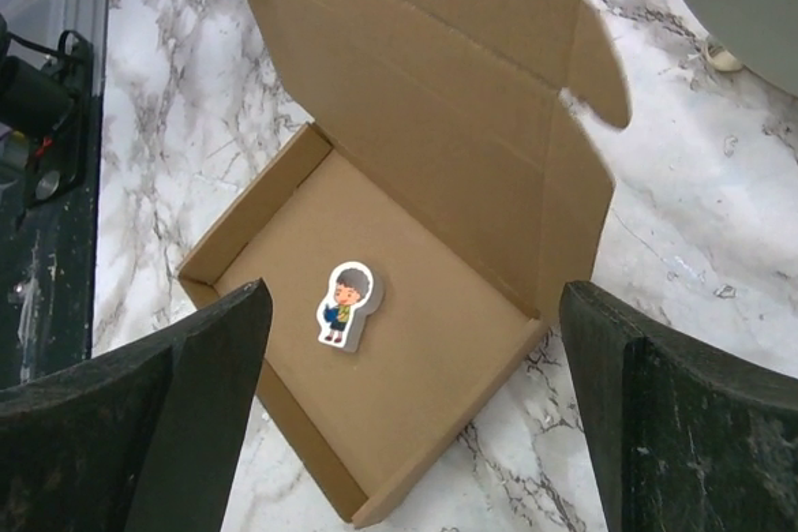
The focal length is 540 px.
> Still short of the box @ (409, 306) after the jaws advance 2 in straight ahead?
Yes
